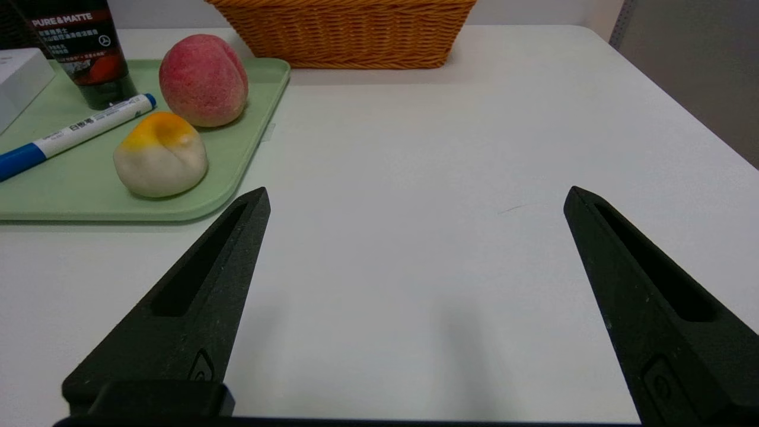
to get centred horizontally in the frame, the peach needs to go right.
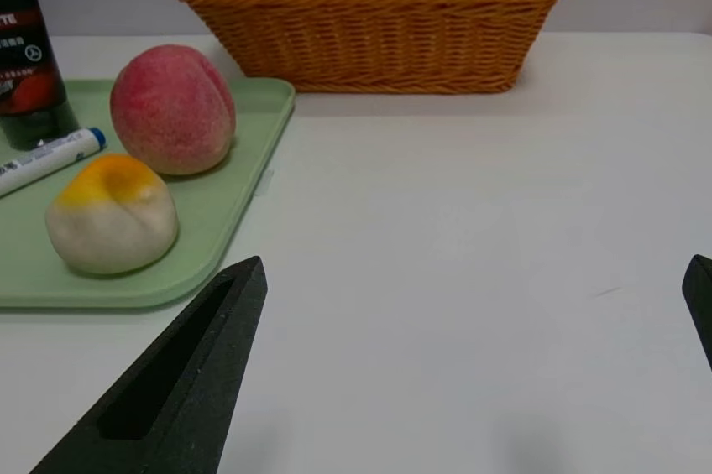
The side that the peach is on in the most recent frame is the left.
